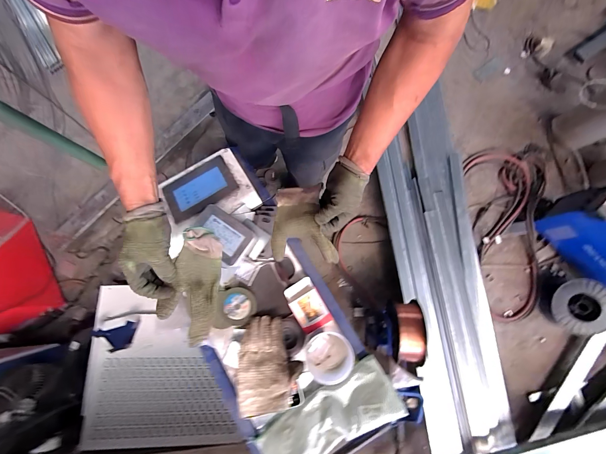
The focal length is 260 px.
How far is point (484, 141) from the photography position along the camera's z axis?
152.9cm

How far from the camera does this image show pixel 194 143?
1497 mm

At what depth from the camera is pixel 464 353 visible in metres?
1.242

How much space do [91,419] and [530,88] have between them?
9.366 ft

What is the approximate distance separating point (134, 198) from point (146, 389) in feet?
4.099

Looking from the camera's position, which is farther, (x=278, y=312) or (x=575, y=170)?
(x=575, y=170)

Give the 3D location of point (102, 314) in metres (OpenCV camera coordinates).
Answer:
(-0.970, 0.421, 1.275)

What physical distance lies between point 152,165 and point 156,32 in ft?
0.723

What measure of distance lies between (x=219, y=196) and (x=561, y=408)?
180.0 cm

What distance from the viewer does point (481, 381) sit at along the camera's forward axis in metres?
1.195

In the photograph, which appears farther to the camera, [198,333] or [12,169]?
[12,169]

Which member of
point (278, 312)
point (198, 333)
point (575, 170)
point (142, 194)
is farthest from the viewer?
point (575, 170)

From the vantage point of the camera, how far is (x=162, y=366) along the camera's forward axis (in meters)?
1.279

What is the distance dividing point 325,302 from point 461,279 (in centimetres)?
95.4

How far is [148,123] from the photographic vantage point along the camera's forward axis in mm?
438

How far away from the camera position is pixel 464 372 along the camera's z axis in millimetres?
1219

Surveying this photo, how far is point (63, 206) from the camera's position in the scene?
150.6cm

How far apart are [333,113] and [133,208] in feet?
1.408

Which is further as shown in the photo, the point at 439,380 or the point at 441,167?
the point at 441,167

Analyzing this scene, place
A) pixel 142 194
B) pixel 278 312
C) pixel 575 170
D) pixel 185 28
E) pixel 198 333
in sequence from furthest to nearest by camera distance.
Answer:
pixel 575 170, pixel 278 312, pixel 198 333, pixel 142 194, pixel 185 28

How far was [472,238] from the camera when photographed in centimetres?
141.0

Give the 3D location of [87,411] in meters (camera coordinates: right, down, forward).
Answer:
(-0.957, 0.824, 1.174)

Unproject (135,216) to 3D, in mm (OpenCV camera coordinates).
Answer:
(-272, -17, 429)
